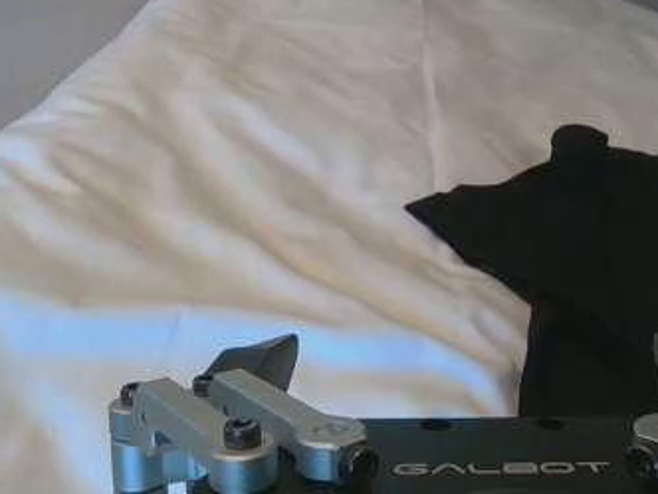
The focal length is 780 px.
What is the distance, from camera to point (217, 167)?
1.806 feet

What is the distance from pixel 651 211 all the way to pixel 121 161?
40.9cm

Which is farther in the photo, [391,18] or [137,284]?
[391,18]

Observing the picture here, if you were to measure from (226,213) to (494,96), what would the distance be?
391mm

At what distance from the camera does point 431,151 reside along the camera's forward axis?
0.625 m

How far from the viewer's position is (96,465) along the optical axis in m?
0.341

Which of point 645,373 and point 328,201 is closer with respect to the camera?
point 645,373

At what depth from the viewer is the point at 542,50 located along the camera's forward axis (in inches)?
38.76

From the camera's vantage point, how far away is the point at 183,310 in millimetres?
400

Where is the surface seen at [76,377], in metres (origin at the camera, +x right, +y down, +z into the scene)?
(-0.110, 0.057, 0.369)

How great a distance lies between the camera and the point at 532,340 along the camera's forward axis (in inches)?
16.17

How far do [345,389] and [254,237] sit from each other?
13.6cm

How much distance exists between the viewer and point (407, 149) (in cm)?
62.1

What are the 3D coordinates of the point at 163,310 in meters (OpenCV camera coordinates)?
(-0.079, 0.030, 0.398)

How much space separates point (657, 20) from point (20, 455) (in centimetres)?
144.1

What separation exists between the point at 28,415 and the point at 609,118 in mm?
660

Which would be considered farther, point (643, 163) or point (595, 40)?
point (595, 40)

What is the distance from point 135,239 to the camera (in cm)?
45.4

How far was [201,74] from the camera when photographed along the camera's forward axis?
67.0 centimetres

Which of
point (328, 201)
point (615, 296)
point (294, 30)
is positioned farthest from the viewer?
point (294, 30)

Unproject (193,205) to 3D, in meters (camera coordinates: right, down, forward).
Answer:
(-0.082, -0.027, 0.500)

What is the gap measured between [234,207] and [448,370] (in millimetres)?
190

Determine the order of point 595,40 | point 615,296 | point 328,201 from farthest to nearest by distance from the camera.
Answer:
point 595,40
point 328,201
point 615,296
